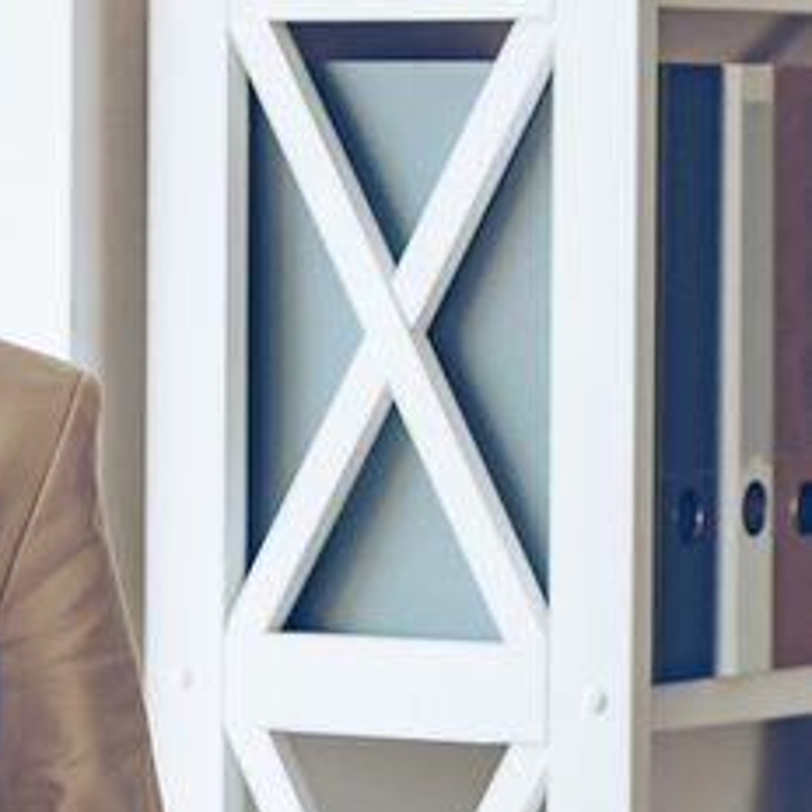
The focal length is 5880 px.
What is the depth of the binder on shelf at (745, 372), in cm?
356.4
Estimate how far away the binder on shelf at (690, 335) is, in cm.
353.4
